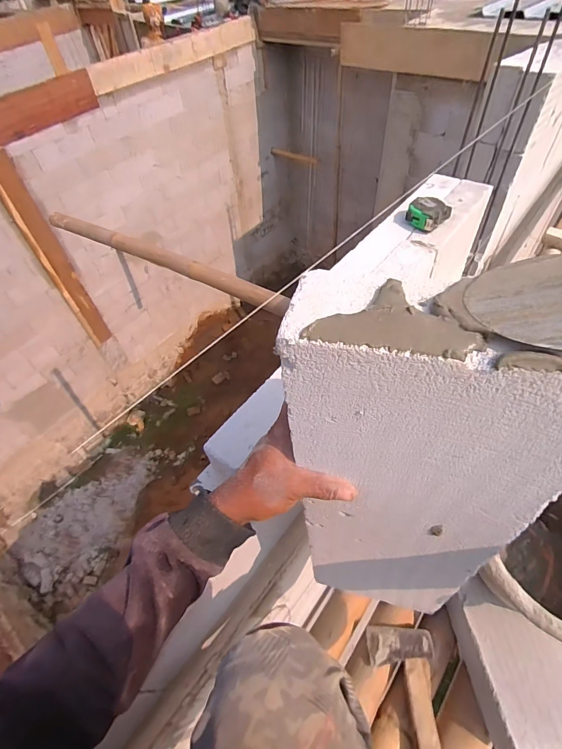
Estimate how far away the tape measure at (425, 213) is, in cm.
80.7
